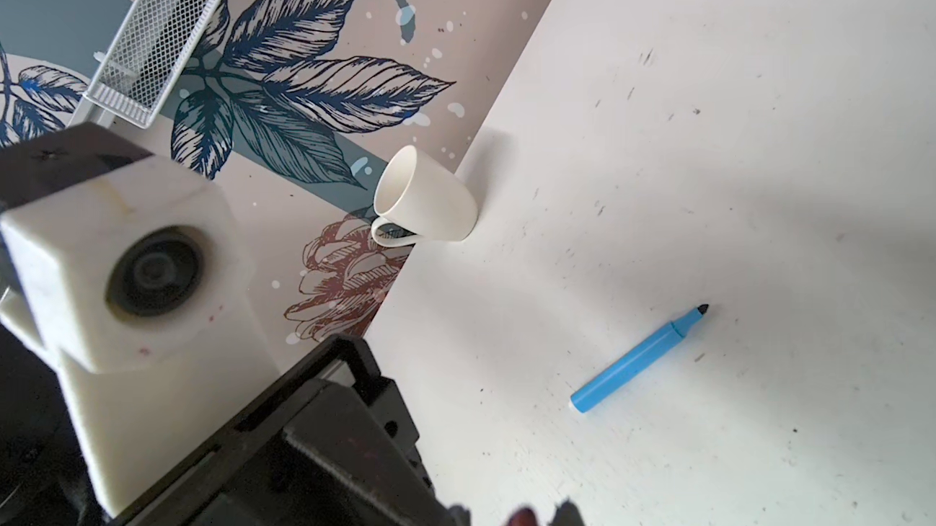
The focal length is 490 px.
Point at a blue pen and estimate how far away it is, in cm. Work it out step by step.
Location: (637, 362)
Edges: (575, 407), (708, 306)
Span in pixels = sqrt((708 - 575)^2 + (407 - 306)^2) = 167 px
Real span: about 11.7 cm
Depth = focal length * real span / span in pixels = 490 * 11.7 / 167 = 34.3 cm
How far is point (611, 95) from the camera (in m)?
0.488
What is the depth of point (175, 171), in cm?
10.1
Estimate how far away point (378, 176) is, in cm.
68.7
